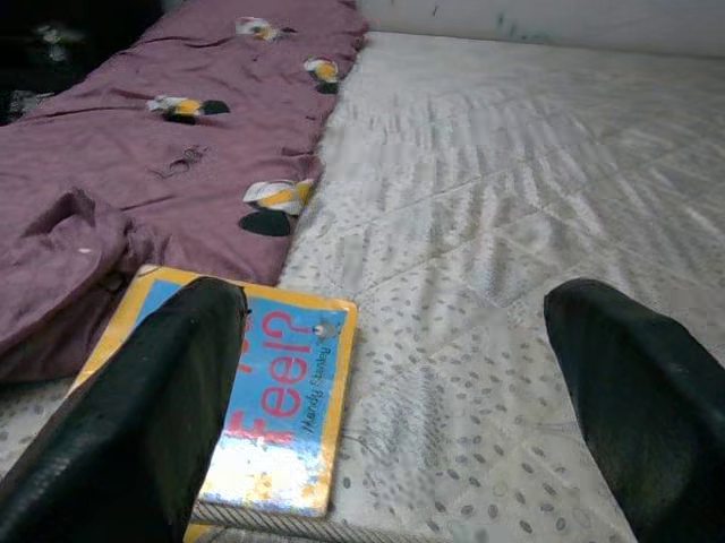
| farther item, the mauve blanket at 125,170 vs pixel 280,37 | pixel 280,37 |
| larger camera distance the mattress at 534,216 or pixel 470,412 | mattress at 534,216 |
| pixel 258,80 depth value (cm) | 85 |
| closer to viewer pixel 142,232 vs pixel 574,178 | pixel 142,232 |
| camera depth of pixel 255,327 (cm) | 36 |
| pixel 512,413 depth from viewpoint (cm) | 34 |
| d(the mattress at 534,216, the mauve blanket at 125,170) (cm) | 51 |
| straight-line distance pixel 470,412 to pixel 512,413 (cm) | 3 |
